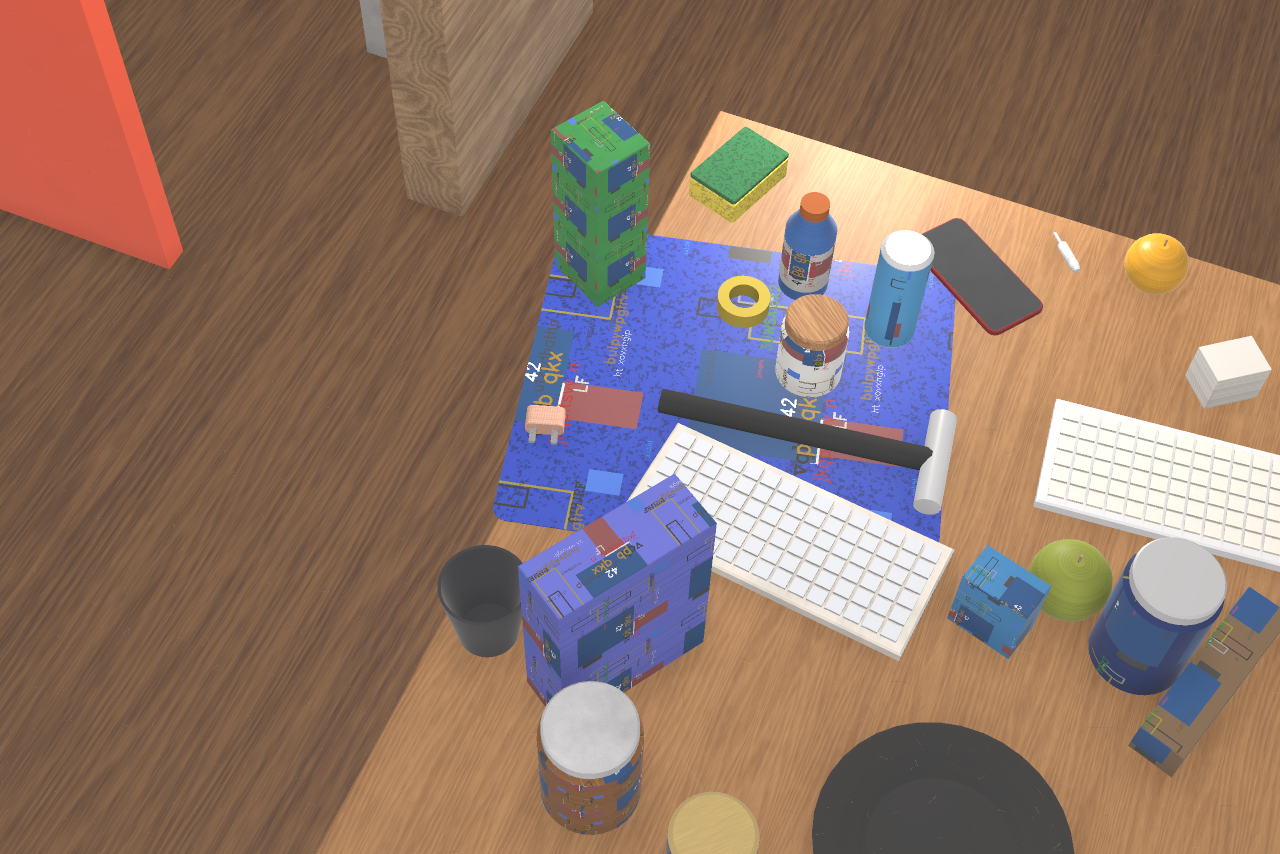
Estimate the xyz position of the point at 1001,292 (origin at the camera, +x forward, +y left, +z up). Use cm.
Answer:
(178.7, -38.8, 14.4)

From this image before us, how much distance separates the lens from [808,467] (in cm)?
166.4

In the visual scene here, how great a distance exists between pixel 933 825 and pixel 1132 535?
0.374 m

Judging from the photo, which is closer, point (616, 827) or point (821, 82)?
point (616, 827)

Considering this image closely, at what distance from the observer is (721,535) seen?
159.8 centimetres

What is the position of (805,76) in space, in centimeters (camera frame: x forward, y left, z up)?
(318.9, -31.7, 67.1)

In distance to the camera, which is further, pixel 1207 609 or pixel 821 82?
pixel 821 82

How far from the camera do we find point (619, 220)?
1684 mm

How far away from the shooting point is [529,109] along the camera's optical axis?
10.203ft

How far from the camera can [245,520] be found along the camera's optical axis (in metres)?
2.609

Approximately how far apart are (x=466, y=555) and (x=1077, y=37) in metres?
2.213

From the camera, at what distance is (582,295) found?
5.845 ft

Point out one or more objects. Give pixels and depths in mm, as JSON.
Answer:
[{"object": "keyboard", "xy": [806, 543], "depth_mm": 1598}, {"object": "box", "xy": [998, 601], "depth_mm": 1494}]

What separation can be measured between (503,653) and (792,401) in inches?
15.92

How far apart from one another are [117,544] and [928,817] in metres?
1.554

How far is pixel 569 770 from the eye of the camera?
4.398 feet

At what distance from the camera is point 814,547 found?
1592 millimetres
